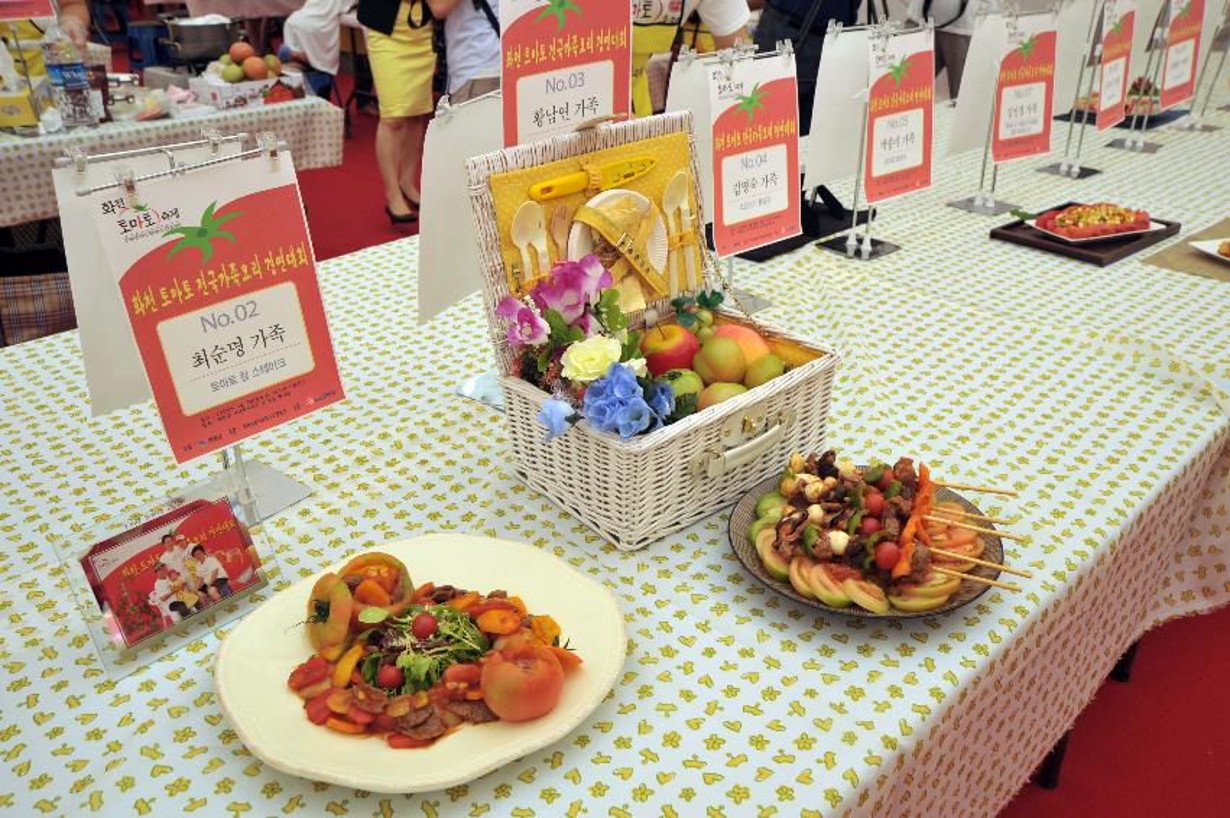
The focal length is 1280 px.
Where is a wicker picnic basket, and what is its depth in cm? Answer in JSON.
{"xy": [675, 450], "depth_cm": 127.2}
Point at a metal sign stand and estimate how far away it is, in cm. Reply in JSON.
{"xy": [236, 471], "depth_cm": 139.1}
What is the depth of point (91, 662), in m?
1.184
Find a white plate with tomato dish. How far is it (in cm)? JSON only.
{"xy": [419, 664], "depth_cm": 107.4}
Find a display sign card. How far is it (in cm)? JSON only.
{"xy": [220, 299], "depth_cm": 123.4}
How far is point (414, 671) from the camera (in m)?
1.075
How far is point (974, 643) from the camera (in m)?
1.204
